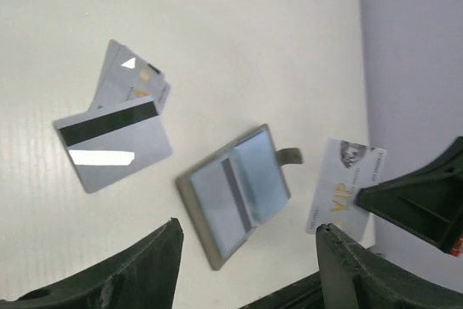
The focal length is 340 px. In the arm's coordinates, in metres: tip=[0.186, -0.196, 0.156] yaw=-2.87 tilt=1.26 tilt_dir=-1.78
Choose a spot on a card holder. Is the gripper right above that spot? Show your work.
Card holder: at (235, 190)
Spot straight below the gripper: (84, 232)
Gap right in the picture ~ 0.151 m
Gap up in the picture ~ 0.044 m
Picture right, in the arm's axes = (cos(yaw), sin(yaw)) = (cos(-2.87), sin(-2.87)) = (-0.963, -0.268)
Picture up, in the arm's axes = (-sin(yaw), cos(yaw)) = (0.268, -0.963)
Move = gap right * picture right + gap up * picture up = 0.151 * (-0.963, -0.268) + 0.044 * (0.268, -0.963) = (-0.134, -0.083) m
Target = tip + move = (0.186, -0.196) + (-0.134, -0.083) = (0.052, -0.279) m
Length of the move = sqrt((-0.134)**2 + (-0.083)**2) = 0.158 m
Lined up (within 0.02 m)? 0.158 >= 0.02, so no
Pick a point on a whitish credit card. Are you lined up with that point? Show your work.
Whitish credit card: at (351, 167)
Spot straight below the gripper: (84, 232)
Gap right in the picture ~ 0.160 m
Gap up in the picture ~ 0.055 m
Picture right, in the arm's axes = (cos(yaw), sin(yaw)) = (cos(-2.87), sin(-2.87)) = (-0.963, -0.268)
Picture up, in the arm's axes = (-sin(yaw), cos(yaw)) = (0.268, -0.963)
Move = gap right * picture right + gap up * picture up = 0.160 * (-0.963, -0.268) + 0.055 * (0.268, -0.963) = (-0.139, -0.096) m
Target = tip + move = (0.186, -0.196) + (-0.139, -0.096) = (0.047, -0.292) m
Length of the move = sqrt((-0.139)**2 + (-0.096)**2) = 0.169 m
Lined up (within 0.02 m)? 0.169 >= 0.02, so no
